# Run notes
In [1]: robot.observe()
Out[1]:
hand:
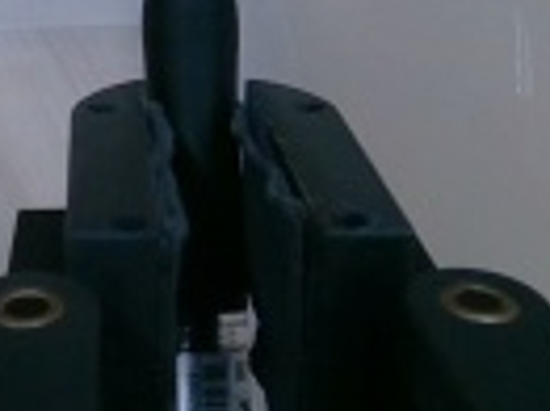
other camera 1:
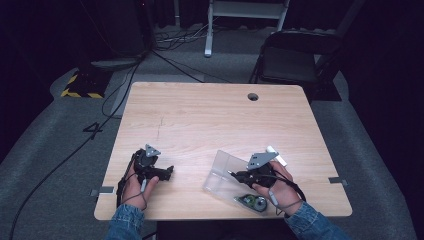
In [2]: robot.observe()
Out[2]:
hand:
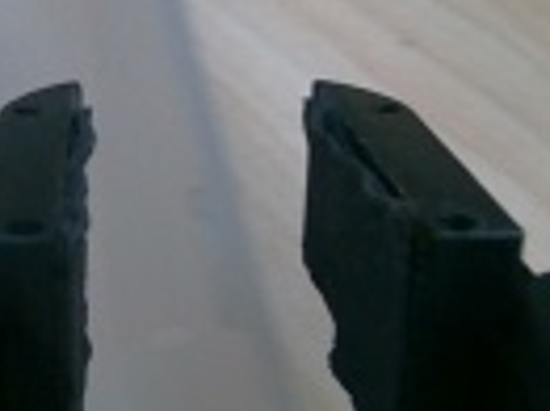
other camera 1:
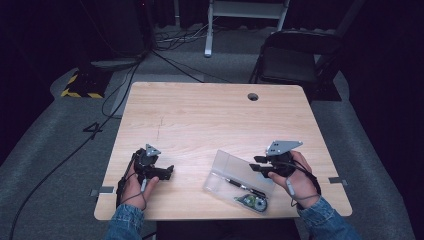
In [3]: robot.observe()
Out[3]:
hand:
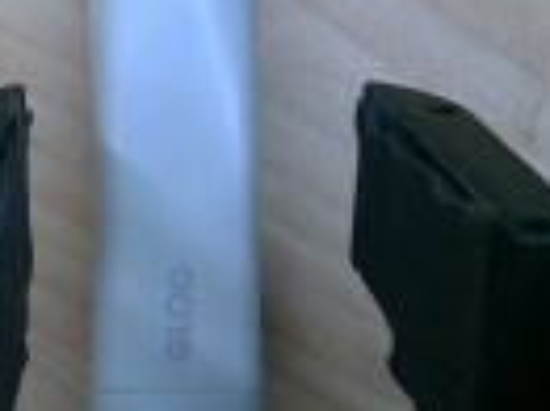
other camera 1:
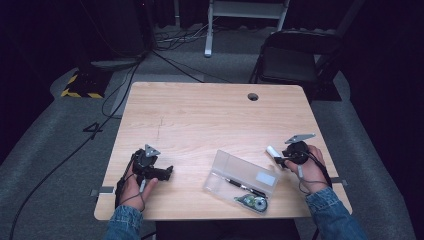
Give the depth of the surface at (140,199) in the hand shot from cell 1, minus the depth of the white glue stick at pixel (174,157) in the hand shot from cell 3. -2.8 centimeters
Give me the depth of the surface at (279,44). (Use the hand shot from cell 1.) 16.6 centimeters
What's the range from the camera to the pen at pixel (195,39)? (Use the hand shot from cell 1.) 9.8 centimeters
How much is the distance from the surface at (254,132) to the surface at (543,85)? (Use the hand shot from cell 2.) 7.3 centimeters
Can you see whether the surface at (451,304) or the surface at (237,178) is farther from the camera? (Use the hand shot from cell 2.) the surface at (237,178)
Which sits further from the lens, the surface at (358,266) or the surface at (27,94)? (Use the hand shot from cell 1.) the surface at (27,94)
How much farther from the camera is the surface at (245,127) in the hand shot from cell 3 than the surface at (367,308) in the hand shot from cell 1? 3.3 centimeters
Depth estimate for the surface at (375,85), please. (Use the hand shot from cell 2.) 22.5 centimeters
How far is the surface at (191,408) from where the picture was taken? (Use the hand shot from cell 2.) 18.9 centimeters
